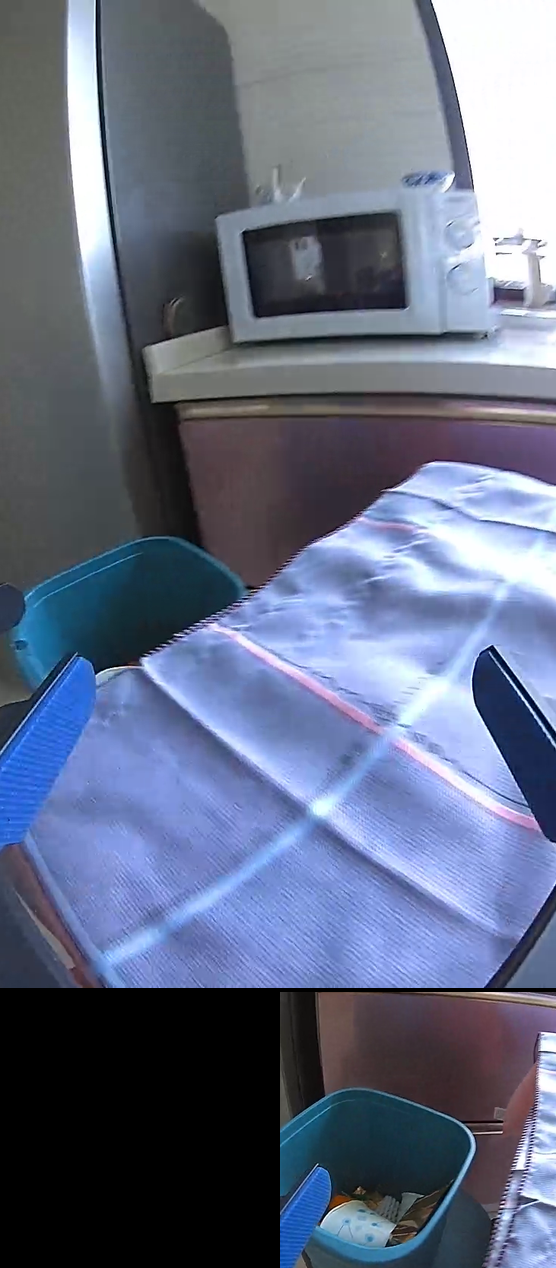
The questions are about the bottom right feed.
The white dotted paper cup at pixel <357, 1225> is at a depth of 12.9 in.
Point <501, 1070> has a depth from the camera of 24.9 in.
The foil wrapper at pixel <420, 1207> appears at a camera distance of 12.2 in.
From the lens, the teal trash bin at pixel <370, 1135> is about 15.9 in away.
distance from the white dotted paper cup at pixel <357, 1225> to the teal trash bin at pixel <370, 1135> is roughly 4.9 in
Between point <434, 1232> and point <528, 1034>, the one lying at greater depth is point <528, 1034>.
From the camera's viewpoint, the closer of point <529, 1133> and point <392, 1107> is point <529, 1133>.
